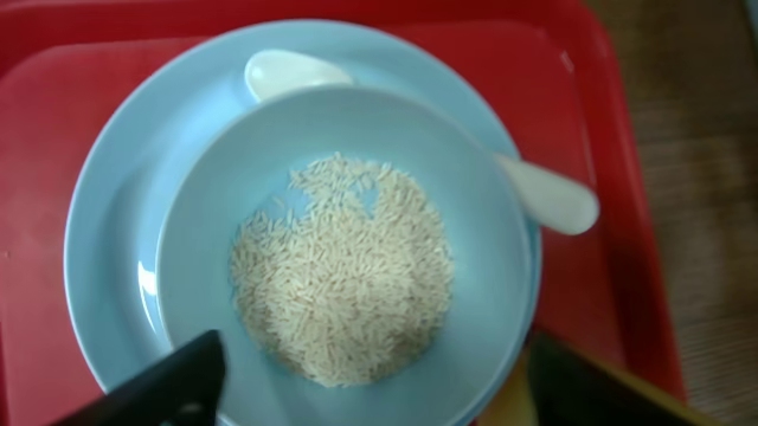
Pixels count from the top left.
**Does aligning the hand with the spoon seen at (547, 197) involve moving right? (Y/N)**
Y

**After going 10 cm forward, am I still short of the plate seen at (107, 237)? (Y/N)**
N

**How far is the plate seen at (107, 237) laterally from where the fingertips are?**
Left: 10.6 cm

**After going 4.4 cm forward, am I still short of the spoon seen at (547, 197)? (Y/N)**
Y

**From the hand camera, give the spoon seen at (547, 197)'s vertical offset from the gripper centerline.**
Up: 1.0 cm

